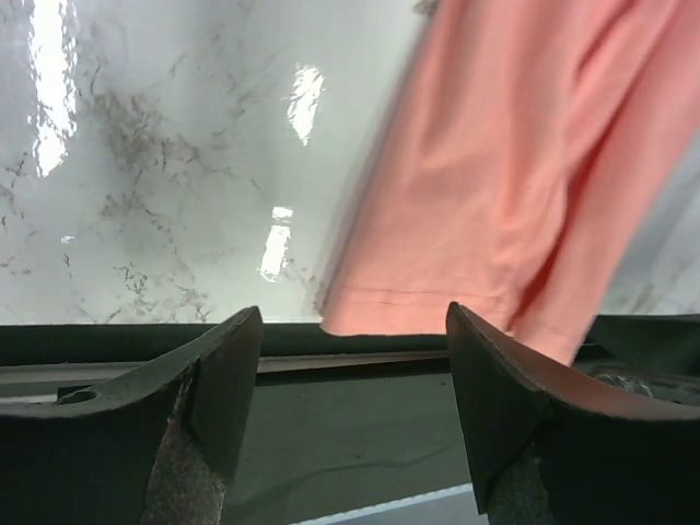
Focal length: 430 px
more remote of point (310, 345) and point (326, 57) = point (310, 345)
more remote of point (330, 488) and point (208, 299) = point (330, 488)
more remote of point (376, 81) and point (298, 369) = point (298, 369)
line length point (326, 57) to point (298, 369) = 14.3 centimetres
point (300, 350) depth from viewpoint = 21.1 centimetres
